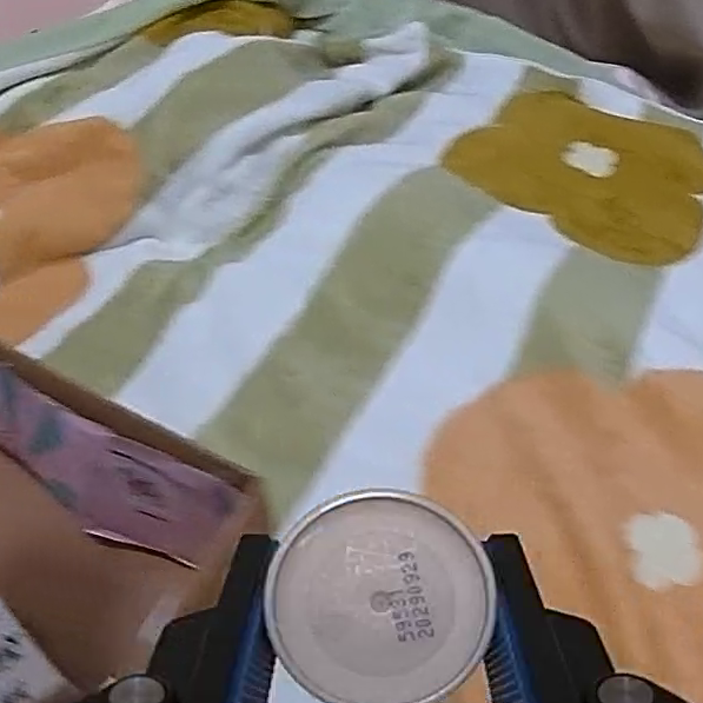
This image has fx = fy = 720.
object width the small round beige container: 0.034 m
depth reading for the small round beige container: 0.104 m
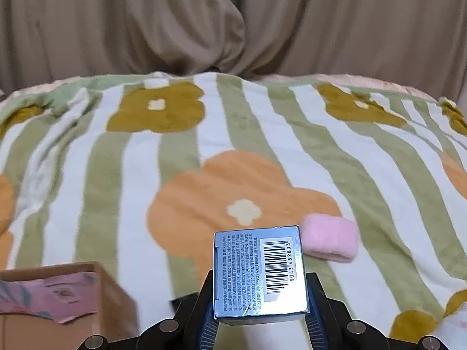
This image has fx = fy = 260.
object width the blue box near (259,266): 0.036 m
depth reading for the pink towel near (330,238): 0.314 m
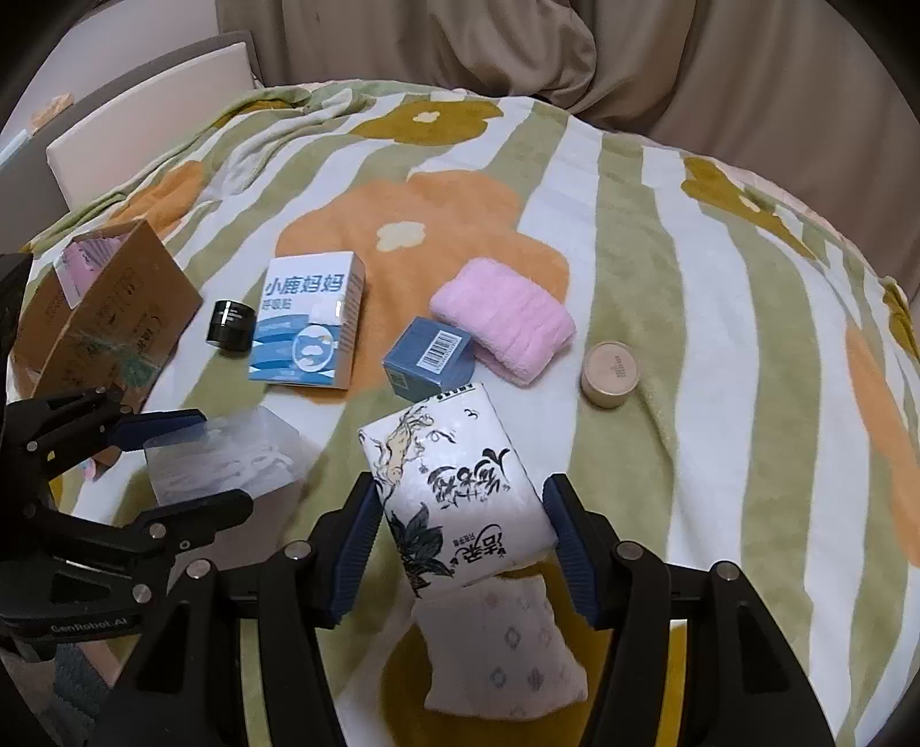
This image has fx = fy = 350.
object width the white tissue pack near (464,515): 0.044 m
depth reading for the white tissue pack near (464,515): 0.098 m
